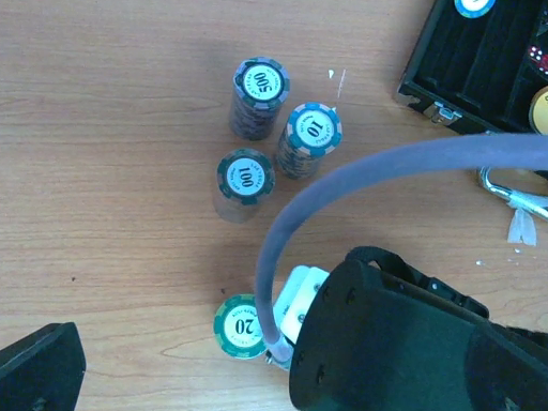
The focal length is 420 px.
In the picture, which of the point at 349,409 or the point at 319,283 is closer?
the point at 349,409

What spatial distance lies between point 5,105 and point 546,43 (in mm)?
493

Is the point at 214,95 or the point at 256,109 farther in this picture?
the point at 214,95

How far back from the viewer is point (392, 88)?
1.279ft

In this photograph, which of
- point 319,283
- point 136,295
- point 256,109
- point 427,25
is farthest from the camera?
point 427,25

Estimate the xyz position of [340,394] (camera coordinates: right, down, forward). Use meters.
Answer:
(0.019, 0.054, 0.121)

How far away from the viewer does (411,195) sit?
1.223 feet

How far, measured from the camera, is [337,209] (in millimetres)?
361

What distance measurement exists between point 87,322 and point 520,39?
46.3 centimetres

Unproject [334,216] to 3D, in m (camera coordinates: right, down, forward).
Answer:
(0.051, 0.010, 0.359)

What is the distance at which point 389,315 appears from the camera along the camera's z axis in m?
0.121

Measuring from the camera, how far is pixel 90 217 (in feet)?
1.076

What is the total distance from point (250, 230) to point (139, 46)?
0.187 metres

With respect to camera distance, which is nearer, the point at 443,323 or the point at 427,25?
the point at 443,323

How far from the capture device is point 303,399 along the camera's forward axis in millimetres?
141

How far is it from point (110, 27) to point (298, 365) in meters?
0.330

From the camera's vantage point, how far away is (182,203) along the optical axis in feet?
1.118

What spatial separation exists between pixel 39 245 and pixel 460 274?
348 millimetres

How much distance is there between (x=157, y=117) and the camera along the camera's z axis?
1.151 ft

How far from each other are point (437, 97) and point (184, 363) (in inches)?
11.76

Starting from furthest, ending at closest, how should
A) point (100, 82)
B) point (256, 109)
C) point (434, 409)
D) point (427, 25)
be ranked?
point (427, 25), point (100, 82), point (256, 109), point (434, 409)

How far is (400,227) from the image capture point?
366 mm

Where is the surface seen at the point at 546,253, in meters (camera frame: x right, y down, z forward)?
(0.249, 0.044, 0.382)
